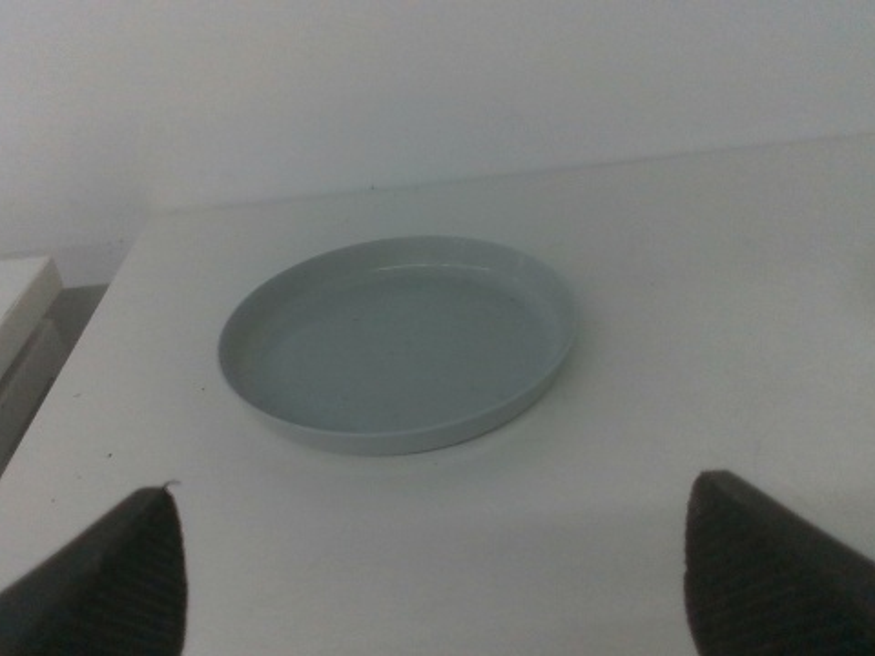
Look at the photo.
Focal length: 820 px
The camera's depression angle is 33°.
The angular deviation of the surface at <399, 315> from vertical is 90°.
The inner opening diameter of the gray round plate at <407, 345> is 17.6 cm.
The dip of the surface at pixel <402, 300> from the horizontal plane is 0°.
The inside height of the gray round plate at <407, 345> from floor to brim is 1.5 cm.
